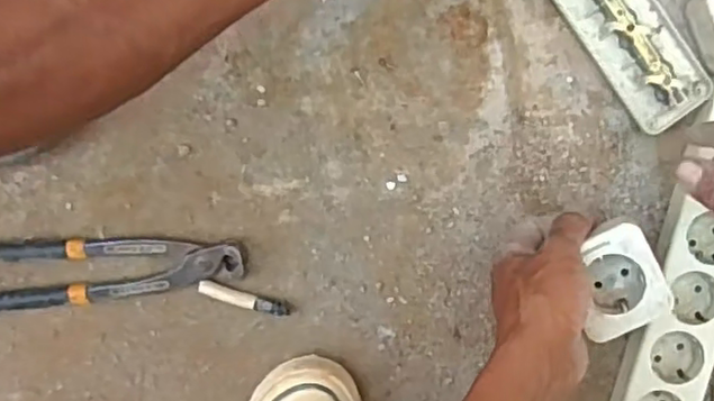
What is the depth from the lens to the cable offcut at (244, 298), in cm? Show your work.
Edges: (196, 286), (291, 312)
Actual size across the view ≈ 7.0 cm
Size in pixels = √((291 − 196)² + (312 − 286)²) = 98 px
Focal length ≈ 720 px
Distance from the camera = focal length × actual size / size in pixels = 720 × 7.0 / 98 = 51.4 cm
